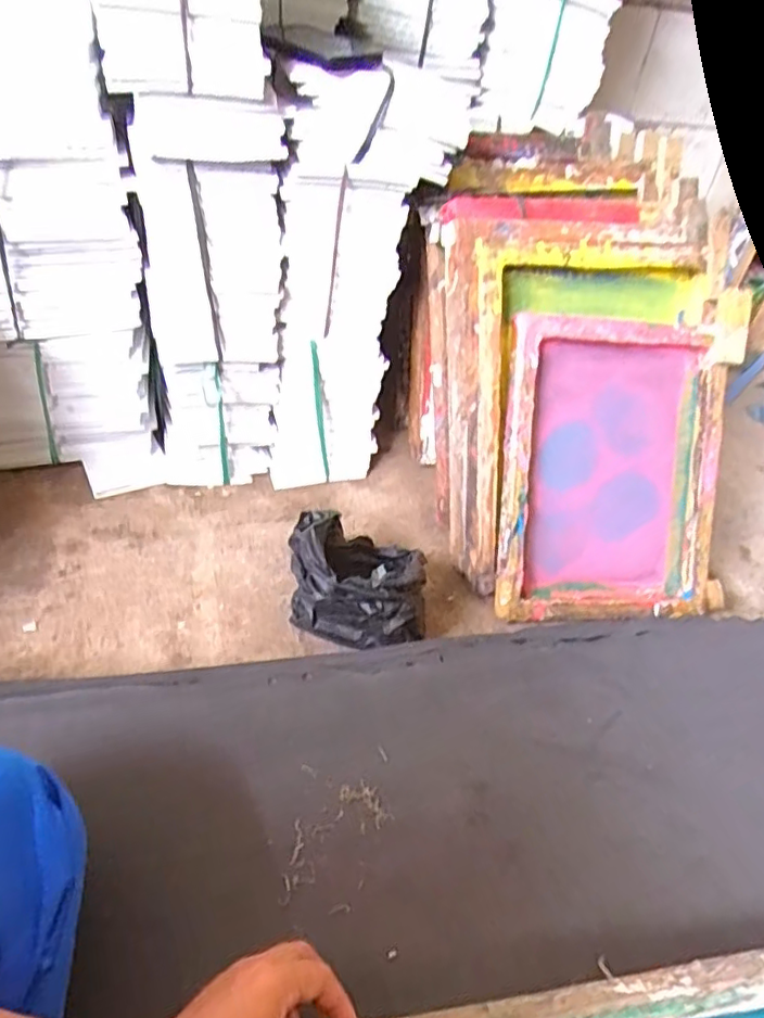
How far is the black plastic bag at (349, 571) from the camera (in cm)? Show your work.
Opposite edges: (337, 512), (338, 646)
Physical span ≈ 17.0 cm
Span in the image = √((338 - 337)² + (646 - 512)²) = 134 px
Focal length ≈ 650 px
Distance = focal length × physical span / span in the image = 650 × 17.0 / 134 = 82.5 cm
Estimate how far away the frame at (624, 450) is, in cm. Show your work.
Opposite edges: (598, 318), (598, 618)
Physical span ≈ 41.1 cm
Span in the image = 618 - 318 = 300 px
Distance = focal length × physical span / span in the image = 650 × 41.1 / 300 = 89.0 cm
